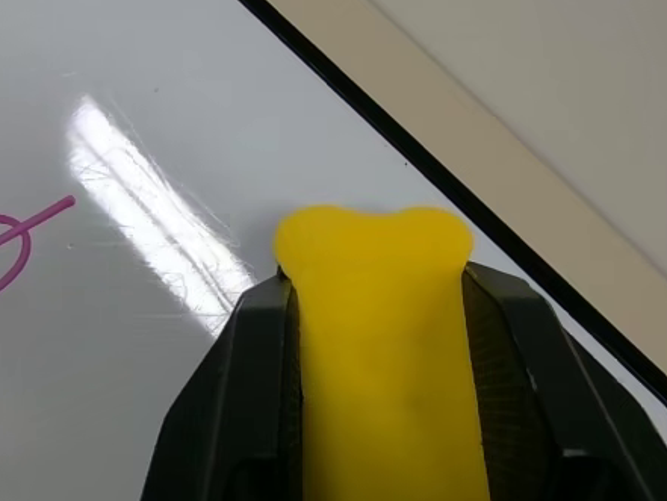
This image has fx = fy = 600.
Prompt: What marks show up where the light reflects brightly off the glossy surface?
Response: Fine scratches show up in the bright reflection.

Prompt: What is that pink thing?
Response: I can't tell for sure, but it looks like a thin pink rod with a curved loop.

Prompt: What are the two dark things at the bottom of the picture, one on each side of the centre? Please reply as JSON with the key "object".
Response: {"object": "gripper fingers"}

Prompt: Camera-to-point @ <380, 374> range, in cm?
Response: approximately 9 cm

